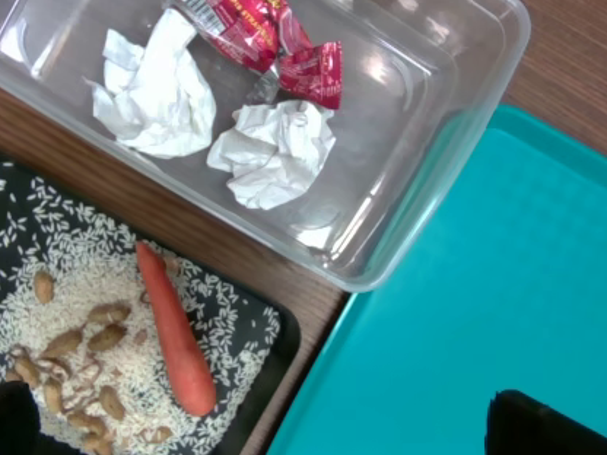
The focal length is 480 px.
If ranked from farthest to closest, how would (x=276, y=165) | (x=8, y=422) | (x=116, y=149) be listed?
(x=276, y=165)
(x=116, y=149)
(x=8, y=422)

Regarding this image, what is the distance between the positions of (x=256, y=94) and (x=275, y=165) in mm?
52

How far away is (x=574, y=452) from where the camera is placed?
0.239ft

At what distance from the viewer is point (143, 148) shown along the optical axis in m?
0.292

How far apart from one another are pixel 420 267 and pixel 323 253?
76mm

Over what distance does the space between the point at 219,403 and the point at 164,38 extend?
259 mm

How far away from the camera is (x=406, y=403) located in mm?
370

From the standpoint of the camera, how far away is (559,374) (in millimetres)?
385

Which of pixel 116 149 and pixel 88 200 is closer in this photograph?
pixel 116 149

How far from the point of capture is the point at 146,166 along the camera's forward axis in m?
0.285

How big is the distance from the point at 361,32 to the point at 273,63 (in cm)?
8.8

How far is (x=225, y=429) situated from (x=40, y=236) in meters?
0.199

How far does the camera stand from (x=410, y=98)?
36.6cm

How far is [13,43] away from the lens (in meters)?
0.325

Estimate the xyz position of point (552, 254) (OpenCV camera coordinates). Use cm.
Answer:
(19.2, 2.1, 38.3)

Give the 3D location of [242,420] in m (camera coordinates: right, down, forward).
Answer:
(-0.046, 0.147, 0.353)

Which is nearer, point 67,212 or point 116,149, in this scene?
point 116,149

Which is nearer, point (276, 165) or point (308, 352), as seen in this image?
point (276, 165)

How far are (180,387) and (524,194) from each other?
0.968 ft

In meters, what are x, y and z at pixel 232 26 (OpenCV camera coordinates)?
(-0.048, -0.133, 0.316)

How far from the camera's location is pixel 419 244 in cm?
36.9

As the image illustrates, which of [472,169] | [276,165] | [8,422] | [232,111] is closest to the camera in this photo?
[8,422]

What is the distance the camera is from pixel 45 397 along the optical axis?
330mm
